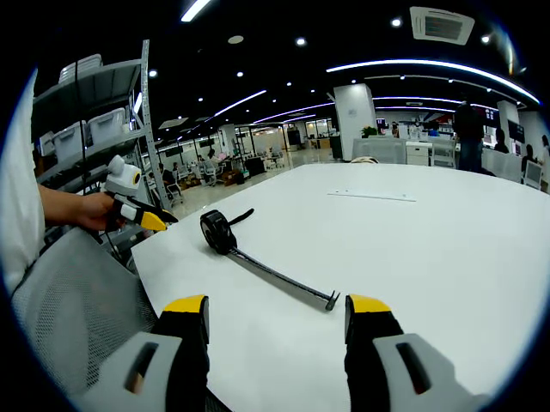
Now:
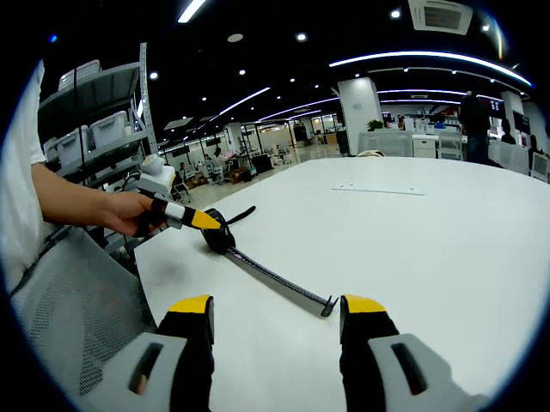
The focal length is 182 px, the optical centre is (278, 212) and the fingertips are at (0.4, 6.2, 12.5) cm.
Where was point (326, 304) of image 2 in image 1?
[330, 299]
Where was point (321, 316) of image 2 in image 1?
[325, 310]
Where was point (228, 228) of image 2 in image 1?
[230, 229]
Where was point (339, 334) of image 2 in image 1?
[343, 332]
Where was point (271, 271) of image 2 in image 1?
[275, 270]
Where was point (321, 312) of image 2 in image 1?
[325, 306]
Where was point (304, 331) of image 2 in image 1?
[307, 327]
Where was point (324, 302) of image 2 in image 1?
[327, 297]
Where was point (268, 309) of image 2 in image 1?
[273, 305]
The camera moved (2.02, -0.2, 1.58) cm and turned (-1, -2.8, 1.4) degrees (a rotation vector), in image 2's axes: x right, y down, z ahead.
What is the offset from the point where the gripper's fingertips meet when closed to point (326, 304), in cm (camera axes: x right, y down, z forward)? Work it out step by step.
In image 1: (330, 299)
Lens distortion: too large to triangulate
Estimated depth ≈ 17.5 cm
Right of the camera ≈ 5.3 cm
Down from the camera ≈ 10.0 cm
Offset = (right, down, depth) − fingertips = (5.3, 10.0, 17.5) − (0.4, 6.2, 12.5) = (4.9, 3.8, 5.0) cm
Is that point where the fingertips would close? no
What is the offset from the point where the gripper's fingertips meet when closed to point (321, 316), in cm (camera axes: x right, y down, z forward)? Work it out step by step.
In image 1: (325, 310)
Lens distortion: too large to triangulate
Estimated depth ≈ 17.9 cm
Right of the camera ≈ 5.0 cm
Down from the camera ≈ 11.8 cm
Offset = (right, down, depth) − fingertips = (5.0, 11.8, 17.9) − (0.4, 6.2, 12.5) = (4.6, 5.6, 5.4) cm
Is that point where the fingertips would close? no
